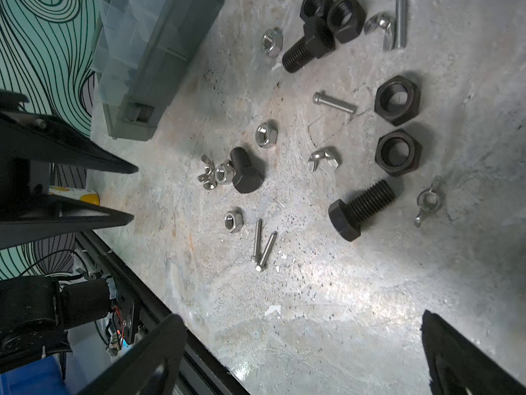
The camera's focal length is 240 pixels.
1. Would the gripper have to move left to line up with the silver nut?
Yes
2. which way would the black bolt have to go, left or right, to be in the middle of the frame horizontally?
Left
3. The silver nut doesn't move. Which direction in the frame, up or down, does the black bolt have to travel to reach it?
Up
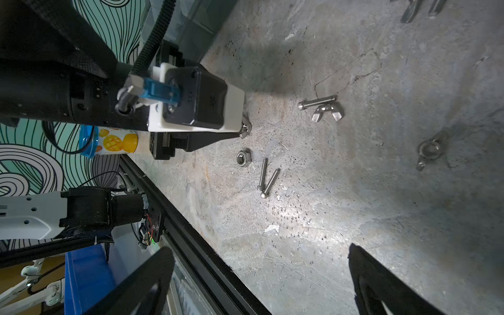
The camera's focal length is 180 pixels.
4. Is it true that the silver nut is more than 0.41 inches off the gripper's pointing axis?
Yes
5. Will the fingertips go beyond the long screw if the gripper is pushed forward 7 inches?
Yes
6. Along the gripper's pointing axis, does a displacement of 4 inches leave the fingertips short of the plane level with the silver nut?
Yes
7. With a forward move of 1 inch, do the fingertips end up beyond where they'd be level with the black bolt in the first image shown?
No
